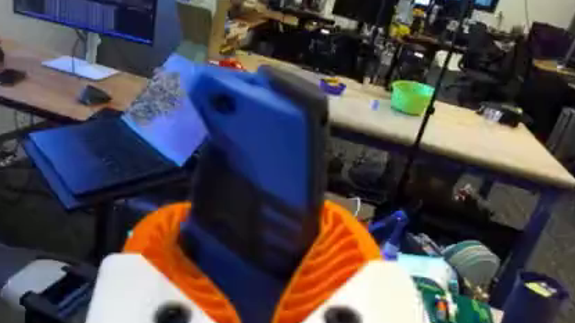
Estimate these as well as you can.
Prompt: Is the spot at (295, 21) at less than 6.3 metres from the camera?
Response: Yep

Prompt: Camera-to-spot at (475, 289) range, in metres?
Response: Around 1.07 metres

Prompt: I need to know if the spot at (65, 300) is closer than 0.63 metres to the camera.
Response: Yep

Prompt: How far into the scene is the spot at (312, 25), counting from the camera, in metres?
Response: Around 4.03 metres

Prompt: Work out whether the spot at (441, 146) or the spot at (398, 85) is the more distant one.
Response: The spot at (398, 85)

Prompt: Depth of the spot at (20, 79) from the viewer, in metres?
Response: Around 1.74 metres

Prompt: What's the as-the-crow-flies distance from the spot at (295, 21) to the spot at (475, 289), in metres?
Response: Around 3.42 metres

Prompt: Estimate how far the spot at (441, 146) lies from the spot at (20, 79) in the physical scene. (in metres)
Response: Around 1.67 metres

